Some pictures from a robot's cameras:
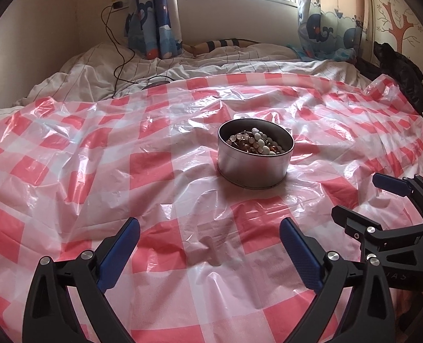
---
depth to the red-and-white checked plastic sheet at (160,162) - 8.6 inches
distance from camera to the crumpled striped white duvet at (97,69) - 18.1 inches
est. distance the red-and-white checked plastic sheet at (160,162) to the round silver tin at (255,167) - 4.7 inches
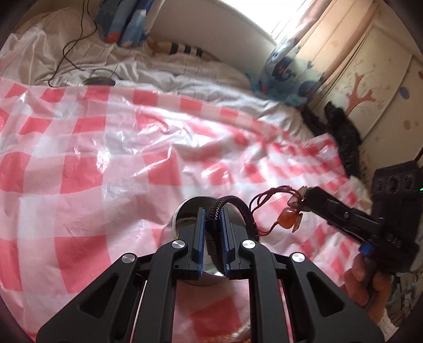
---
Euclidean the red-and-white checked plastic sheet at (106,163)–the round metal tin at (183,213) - 4.6 inches
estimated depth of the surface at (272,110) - 27.4 inches
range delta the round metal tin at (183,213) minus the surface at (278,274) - 4.2 inches
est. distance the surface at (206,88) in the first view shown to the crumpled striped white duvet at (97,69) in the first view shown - 17.4 inches
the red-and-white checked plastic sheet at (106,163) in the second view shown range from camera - 7.0 inches
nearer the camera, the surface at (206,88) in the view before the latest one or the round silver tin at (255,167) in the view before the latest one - The round silver tin at (255,167) in the view before the latest one
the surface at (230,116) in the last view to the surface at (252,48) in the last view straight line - 29.1 inches
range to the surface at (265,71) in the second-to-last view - 21.8 inches
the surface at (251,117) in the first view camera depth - 12.3 inches
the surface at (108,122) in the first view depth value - 12.2 inches
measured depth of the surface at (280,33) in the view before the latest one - 29.8 inches
